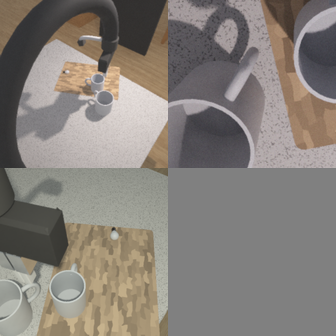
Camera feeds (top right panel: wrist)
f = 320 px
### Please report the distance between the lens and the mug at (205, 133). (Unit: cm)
Roughly 35.3 centimetres.

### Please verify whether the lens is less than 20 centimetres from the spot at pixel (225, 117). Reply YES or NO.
NO.

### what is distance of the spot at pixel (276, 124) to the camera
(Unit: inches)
Roughly 13.7 inches.

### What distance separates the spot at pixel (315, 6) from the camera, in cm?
Roughly 25.1 centimetres.

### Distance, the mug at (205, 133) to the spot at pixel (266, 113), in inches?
Roughly 2.6 inches.

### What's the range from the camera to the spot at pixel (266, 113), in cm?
Roughly 34.4 centimetres.

